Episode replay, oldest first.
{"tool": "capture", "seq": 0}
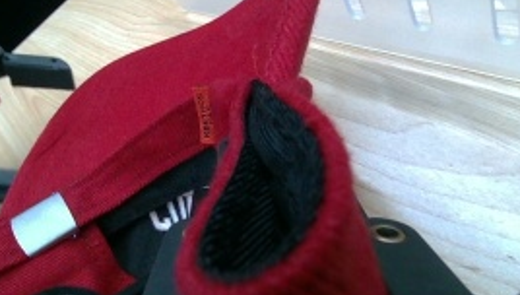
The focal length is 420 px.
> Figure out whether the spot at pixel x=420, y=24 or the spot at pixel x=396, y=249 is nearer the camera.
spot at pixel x=396, y=249
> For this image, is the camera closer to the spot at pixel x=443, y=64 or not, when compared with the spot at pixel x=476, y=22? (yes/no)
No.
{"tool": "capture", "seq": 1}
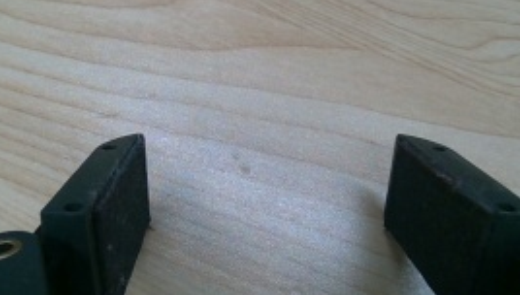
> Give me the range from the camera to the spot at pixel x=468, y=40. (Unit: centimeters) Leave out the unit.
14.4
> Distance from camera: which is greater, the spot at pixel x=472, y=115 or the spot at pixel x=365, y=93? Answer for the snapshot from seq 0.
spot at pixel x=365, y=93
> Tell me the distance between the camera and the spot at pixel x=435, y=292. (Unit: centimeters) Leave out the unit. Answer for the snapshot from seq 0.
6.8
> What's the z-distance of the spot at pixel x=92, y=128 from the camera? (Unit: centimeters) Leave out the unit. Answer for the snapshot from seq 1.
12.0
